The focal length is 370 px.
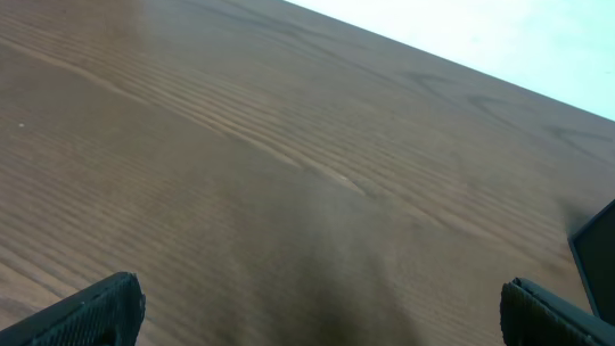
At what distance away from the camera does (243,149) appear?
1.098 feet

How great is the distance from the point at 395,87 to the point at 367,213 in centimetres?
22.7

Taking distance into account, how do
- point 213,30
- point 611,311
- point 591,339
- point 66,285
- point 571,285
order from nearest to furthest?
1. point 591,339
2. point 66,285
3. point 611,311
4. point 571,285
5. point 213,30

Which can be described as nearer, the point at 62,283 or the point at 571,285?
the point at 62,283

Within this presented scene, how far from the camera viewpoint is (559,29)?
1.589ft

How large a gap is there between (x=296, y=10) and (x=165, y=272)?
1.556 feet

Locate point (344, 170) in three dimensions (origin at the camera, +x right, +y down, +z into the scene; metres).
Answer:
(0.034, -0.003, 0.342)

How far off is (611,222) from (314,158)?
0.250 metres

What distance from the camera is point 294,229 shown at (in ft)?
0.932

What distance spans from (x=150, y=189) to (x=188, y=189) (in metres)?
0.027

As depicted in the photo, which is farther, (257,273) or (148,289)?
(257,273)

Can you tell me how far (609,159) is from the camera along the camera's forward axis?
0.449 metres

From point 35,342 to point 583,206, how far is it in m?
0.454

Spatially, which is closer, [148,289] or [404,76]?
[148,289]

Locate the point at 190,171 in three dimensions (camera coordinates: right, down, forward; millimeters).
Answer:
(-95, -2, 305)

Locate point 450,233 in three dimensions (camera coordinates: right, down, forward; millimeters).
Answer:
(122, 52, 311)

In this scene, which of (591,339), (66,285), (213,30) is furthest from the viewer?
(213,30)

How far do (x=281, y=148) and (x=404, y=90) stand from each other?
0.210 metres

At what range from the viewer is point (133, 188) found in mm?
283

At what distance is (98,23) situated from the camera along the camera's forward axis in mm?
439

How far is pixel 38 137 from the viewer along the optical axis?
30.0cm

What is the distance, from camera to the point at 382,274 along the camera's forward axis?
26.9cm

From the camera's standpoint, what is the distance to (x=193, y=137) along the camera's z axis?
33.4 cm
